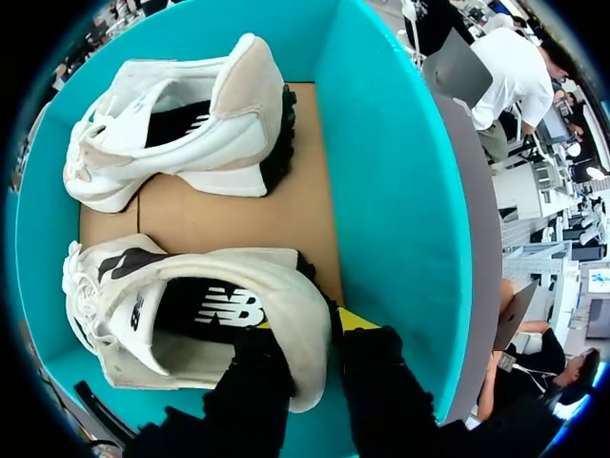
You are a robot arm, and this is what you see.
Give an estimate of the distance between the shoebox at (381, 172) and the point at (420, 374). (in cm)
Answer: 10.8 centimetres.
Give an estimate of the distance between the point at (359, 301) and the point at (279, 144). (in cm)
Answer: 13.4 centimetres.
Give an estimate of the distance between the point at (440, 358) and the point at (416, 191). (in cm)
Answer: 7.3 centimetres.
Give an estimate of the distance between the point at (176, 239) and the point at (235, 328). (in cm)
Answer: 10.3 centimetres.
